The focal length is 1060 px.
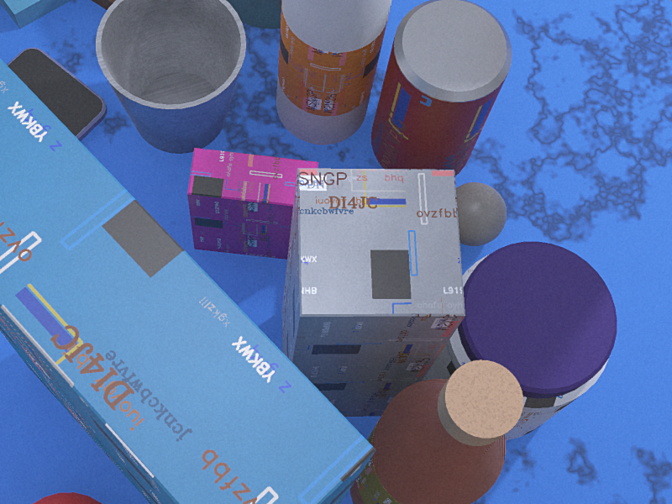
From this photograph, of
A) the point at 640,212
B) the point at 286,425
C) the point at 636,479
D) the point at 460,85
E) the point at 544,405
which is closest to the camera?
the point at 286,425

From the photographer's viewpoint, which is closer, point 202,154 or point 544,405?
point 544,405

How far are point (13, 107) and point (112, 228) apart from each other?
57 millimetres

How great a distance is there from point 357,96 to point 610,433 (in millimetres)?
254

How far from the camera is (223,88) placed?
603 millimetres

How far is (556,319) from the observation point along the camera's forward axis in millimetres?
535

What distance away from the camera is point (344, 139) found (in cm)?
69.1

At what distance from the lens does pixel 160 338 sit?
33.7 centimetres

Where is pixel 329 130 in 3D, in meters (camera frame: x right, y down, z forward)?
(-0.004, -0.077, 0.671)

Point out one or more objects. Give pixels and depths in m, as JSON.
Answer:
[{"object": "bottle", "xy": [442, 438], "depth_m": 0.426}, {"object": "can", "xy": [439, 86], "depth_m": 0.572}, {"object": "cup", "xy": [173, 67], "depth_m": 0.690}, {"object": "jar", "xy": [534, 326], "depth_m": 0.533}]

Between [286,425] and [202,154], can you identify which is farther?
[202,154]

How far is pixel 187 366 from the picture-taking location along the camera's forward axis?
13.16 inches

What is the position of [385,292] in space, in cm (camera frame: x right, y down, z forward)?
(2.0, 1.7, 43.9)

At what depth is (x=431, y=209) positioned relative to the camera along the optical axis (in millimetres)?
454

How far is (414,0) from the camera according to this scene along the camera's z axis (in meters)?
0.734

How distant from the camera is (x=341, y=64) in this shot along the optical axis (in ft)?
1.950

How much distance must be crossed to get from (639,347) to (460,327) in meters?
0.177

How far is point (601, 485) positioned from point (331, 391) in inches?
7.18
